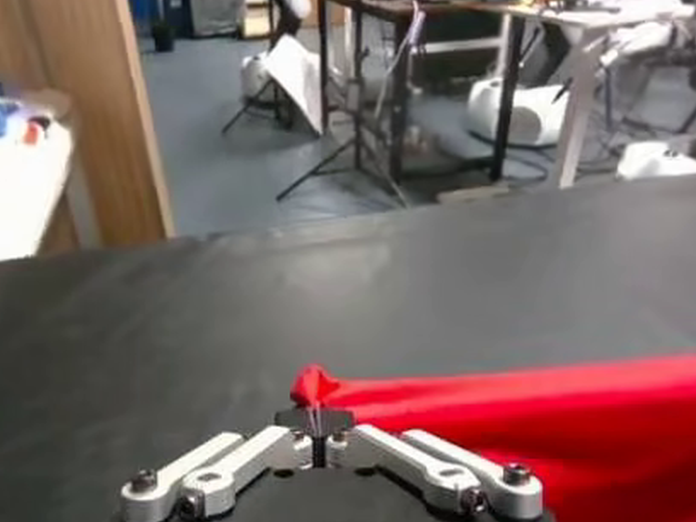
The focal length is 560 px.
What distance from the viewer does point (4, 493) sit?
297 mm

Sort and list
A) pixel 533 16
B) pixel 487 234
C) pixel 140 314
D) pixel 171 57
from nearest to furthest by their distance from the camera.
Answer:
pixel 140 314
pixel 487 234
pixel 533 16
pixel 171 57

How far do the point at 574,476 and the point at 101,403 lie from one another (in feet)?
0.945

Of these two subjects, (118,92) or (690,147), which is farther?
(690,147)

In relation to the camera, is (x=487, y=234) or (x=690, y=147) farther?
(x=690, y=147)

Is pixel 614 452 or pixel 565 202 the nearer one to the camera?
pixel 614 452

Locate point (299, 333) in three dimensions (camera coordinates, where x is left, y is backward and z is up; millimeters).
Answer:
(38, -427, -56)

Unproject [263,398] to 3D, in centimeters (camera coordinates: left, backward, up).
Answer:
(5.7, -36.8, -9.2)

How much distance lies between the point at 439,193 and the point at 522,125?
0.691m

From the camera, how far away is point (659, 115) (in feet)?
10.719

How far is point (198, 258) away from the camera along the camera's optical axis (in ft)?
1.701

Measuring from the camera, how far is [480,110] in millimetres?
3053

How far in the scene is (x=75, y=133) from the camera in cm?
91.7

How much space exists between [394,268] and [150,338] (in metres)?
0.218

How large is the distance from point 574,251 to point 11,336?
490mm

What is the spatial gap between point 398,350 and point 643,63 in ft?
4.734

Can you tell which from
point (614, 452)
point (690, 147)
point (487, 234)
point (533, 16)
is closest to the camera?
point (614, 452)

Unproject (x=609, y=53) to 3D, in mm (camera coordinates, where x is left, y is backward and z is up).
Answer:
(-863, -1977, 685)

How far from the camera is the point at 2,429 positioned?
337mm

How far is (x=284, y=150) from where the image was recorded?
3.028m

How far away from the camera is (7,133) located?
29.10 inches

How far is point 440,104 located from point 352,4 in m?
1.390

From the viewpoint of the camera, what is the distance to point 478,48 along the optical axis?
12.895ft
